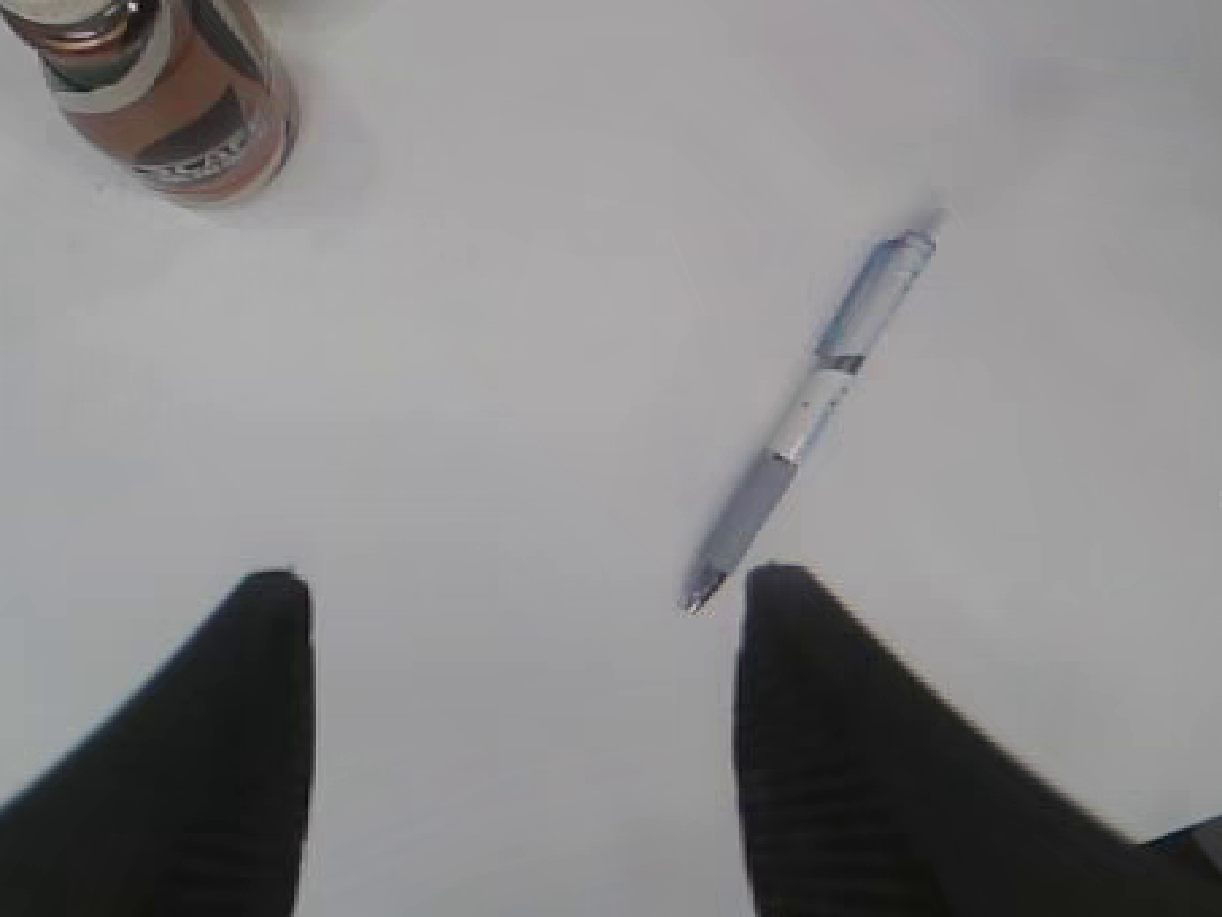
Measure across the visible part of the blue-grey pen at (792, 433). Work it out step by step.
Actual span ≈ 13.9 cm
Endpoints: (686, 608), (916, 230)
Apparent span = √((916 − 686)² + (608 − 230)²) = 442 px
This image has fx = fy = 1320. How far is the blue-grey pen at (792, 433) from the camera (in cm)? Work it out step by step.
Distance from the camera = focal length × actual span / apparent span = 1320 × 13.9 / 442 = 41.5 cm
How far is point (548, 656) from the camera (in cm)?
41.5
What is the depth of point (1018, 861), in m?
0.074
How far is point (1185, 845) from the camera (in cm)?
41.0
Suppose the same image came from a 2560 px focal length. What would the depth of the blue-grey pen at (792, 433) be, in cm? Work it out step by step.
Distance from the camera = focal length × actual span / apparent span = 2560 × 13.9 / 442 = 80.5 cm
